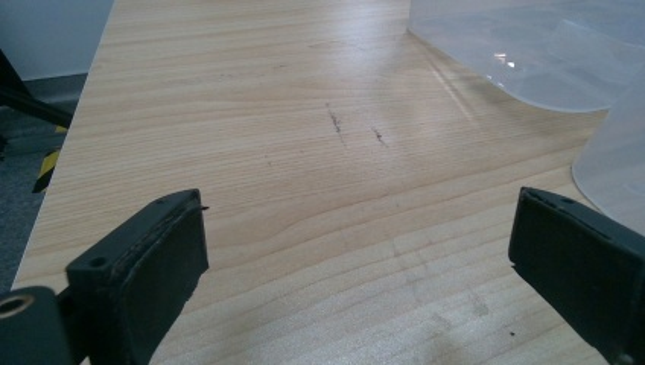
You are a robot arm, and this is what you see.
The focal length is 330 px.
Of point x=482, y=154 and point x=441, y=222, the one in front from the camera's view is point x=441, y=222.
Point x=166, y=31 appears at a camera distance of 36.4 cm.
The z-distance from the camera to point x=263, y=183 is 21.0 cm.
Depth-wise, point x=143, y=46 exceeds point x=519, y=221 by 24.1 cm.
Point x=441, y=222 lies at a distance from point x=263, y=183 of about 11.0 cm.
Point x=116, y=125 appears at a camera distance of 24.8 cm.
distance from point x=519, y=221 to point x=166, y=31 is roughly 39.7 cm
